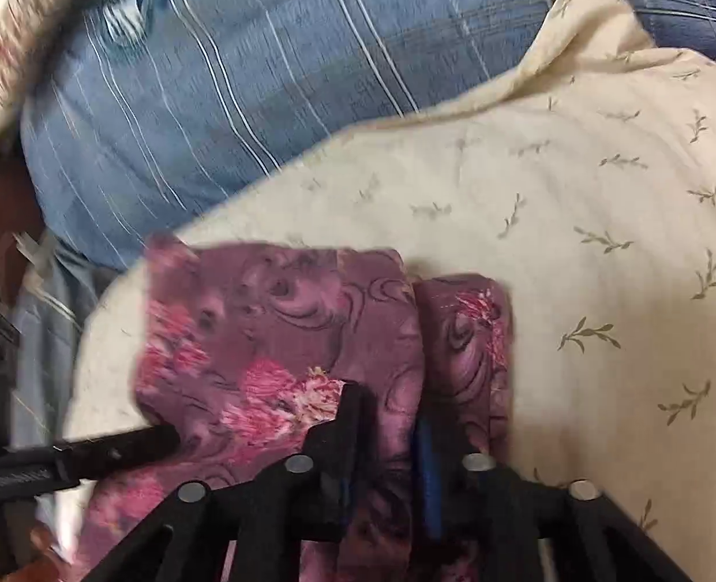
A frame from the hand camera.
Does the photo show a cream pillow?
yep
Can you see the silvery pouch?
nope
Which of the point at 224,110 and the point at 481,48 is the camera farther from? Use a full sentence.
Given the point at 224,110 and the point at 481,48, the farther one from the lens is the point at 224,110.
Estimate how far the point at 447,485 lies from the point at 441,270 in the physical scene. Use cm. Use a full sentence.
The point at 441,270 and the point at 447,485 are 11.8 centimetres apart.
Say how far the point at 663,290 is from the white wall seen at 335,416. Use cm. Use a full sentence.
I can't find the white wall in this picture.
